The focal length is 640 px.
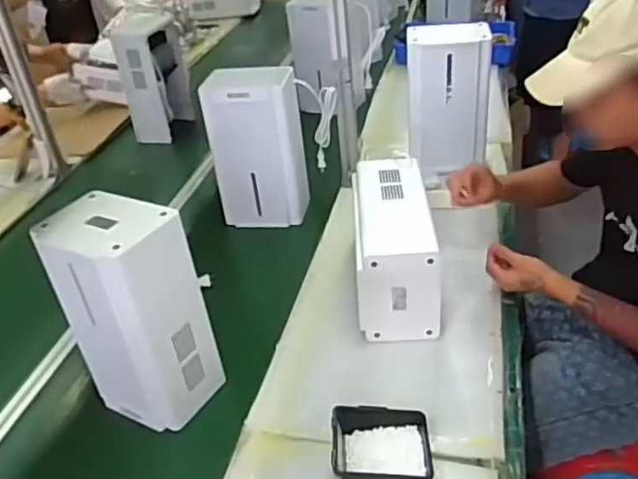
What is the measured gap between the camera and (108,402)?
1.10 metres

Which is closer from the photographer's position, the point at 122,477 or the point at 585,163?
the point at 122,477

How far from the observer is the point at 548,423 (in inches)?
48.00

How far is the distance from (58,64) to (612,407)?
7.609ft

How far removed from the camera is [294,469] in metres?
0.93

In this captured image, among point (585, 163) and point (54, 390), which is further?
point (585, 163)

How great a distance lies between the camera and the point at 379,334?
3.760ft

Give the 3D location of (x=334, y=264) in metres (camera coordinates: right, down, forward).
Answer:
(0.033, 0.053, 1.354)

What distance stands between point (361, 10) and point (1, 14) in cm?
101.2

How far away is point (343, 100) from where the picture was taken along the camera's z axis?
1548mm

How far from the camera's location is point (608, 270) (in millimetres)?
1210

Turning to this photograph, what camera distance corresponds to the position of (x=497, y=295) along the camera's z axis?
121.6 cm

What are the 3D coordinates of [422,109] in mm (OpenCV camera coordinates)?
(252, -318, 1559)

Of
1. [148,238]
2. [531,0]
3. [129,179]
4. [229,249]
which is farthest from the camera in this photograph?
[531,0]

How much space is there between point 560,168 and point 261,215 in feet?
2.23

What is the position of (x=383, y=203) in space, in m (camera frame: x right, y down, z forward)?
(0.122, -0.068, 1.201)

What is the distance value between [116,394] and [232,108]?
2.130ft

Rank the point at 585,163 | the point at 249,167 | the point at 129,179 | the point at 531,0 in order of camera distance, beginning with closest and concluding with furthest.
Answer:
the point at 585,163
the point at 249,167
the point at 129,179
the point at 531,0

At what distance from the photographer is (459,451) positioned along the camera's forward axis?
0.95 metres

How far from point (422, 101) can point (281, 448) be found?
921 millimetres

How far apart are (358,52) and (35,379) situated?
4.431 feet

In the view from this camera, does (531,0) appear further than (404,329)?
Yes

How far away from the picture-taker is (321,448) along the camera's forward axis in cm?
95.3
